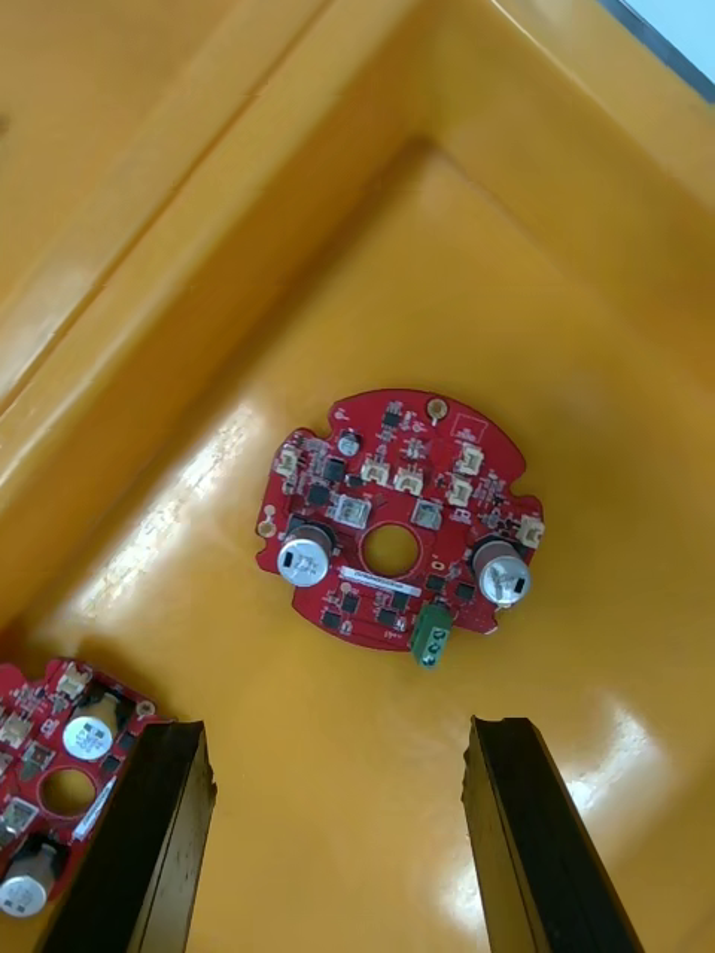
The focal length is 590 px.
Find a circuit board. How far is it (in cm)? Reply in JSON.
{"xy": [450, 478], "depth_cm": 19.1}
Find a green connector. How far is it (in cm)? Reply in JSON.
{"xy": [432, 627], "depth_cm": 18.9}
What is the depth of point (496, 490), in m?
0.19
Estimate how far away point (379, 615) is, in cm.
20.2
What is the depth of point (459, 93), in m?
0.16
